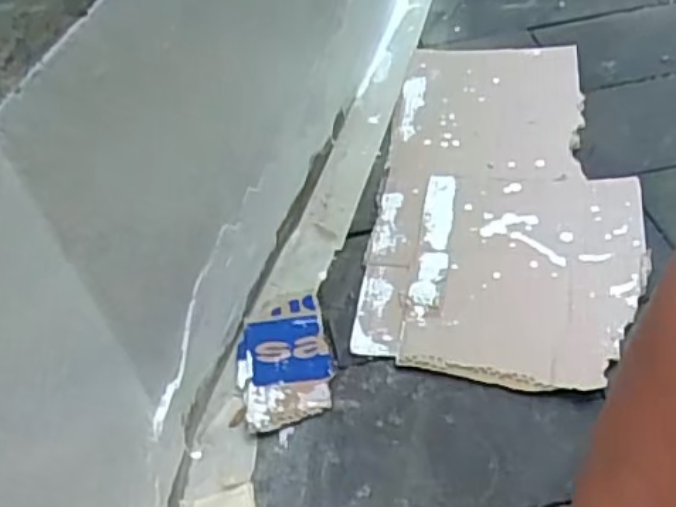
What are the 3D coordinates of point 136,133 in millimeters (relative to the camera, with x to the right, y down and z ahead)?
(-116, -69, 470)

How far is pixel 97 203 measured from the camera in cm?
43.9

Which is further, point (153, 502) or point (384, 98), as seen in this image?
point (384, 98)

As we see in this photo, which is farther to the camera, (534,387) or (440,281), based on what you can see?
(440,281)

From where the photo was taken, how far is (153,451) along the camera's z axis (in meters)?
0.517

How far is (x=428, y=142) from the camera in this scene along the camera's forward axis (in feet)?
2.668

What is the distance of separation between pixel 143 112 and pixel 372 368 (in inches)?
10.53

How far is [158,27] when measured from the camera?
0.486 m

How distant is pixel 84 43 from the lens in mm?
409

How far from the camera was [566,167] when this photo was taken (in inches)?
30.25

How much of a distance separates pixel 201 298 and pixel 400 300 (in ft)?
0.551

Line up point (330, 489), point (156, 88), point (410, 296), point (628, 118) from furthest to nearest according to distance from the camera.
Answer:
point (628, 118) > point (410, 296) > point (330, 489) > point (156, 88)

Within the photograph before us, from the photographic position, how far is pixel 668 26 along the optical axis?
3.138 ft

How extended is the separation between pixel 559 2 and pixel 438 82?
243mm

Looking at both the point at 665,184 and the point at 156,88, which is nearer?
the point at 156,88

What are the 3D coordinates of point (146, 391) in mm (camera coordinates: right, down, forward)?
(-122, 88, 521)

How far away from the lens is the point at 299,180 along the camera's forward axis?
745 mm

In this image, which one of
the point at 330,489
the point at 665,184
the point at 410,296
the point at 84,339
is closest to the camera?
the point at 84,339

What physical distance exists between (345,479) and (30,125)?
0.317 m

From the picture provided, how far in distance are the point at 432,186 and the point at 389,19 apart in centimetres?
35.8

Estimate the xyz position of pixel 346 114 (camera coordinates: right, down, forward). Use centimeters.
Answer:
(0.9, -15.1, 86.9)

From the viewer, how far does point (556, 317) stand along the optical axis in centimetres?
62.8

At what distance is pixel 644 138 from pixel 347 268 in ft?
1.107
